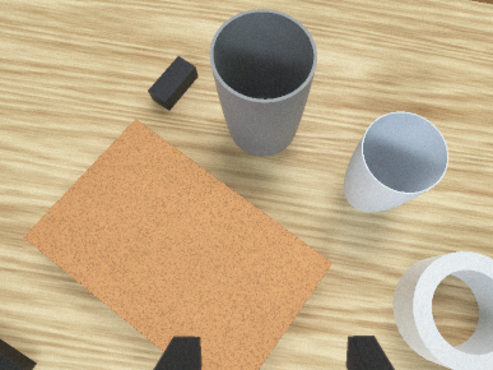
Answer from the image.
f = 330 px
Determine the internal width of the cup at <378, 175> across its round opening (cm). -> 7
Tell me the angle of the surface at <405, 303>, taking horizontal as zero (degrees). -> 90
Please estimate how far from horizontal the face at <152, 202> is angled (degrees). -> 0
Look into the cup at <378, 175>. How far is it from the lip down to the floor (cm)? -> 9
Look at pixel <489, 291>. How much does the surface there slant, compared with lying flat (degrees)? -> 90
